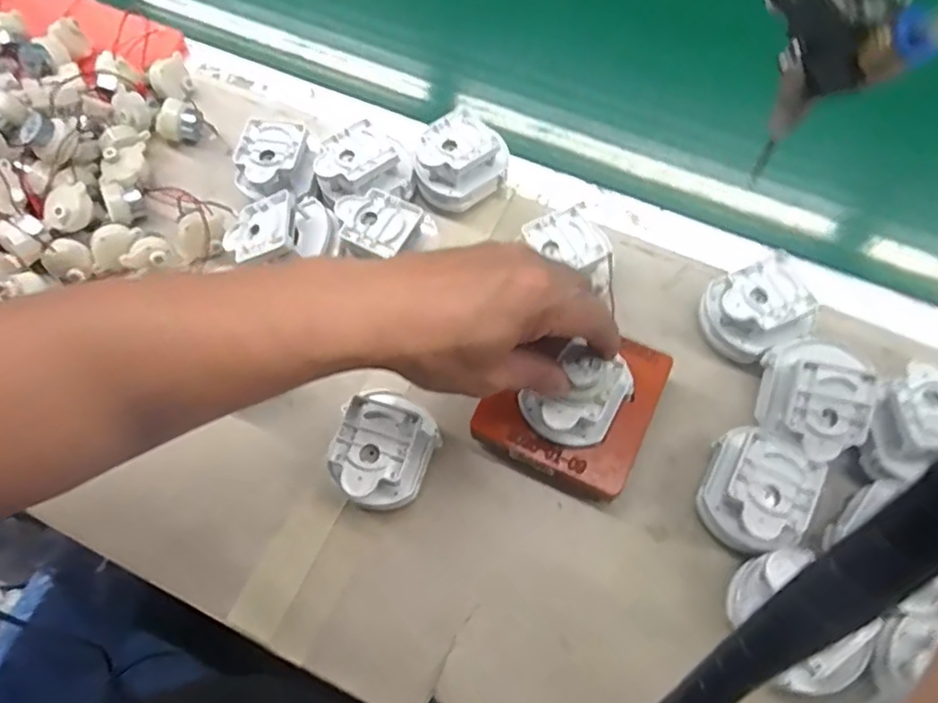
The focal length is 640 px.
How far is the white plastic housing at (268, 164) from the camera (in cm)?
47.0
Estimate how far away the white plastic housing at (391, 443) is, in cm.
39.0
